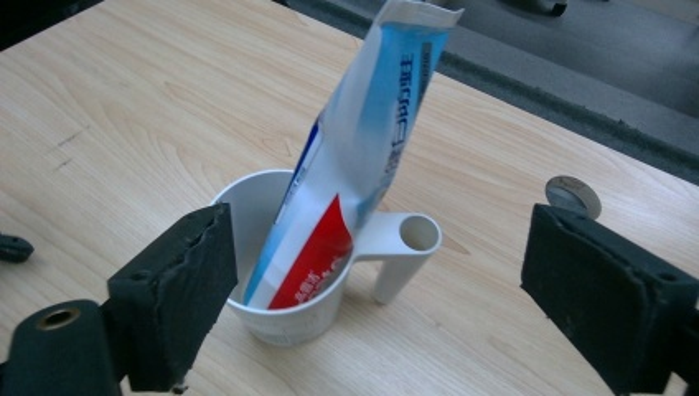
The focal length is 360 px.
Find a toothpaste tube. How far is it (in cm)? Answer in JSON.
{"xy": [363, 127], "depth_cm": 12.7}
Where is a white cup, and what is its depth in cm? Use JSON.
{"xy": [399, 238], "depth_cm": 17.2}
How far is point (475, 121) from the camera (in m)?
0.361
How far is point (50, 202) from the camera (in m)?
0.274
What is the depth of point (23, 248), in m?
0.238
